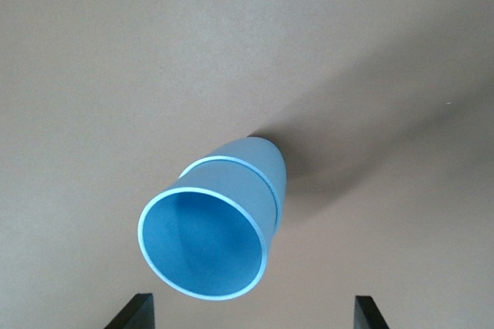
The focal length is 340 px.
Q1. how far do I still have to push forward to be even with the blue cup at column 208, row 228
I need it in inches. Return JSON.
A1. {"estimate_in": 3.7}

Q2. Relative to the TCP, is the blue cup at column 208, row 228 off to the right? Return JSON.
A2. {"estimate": false}

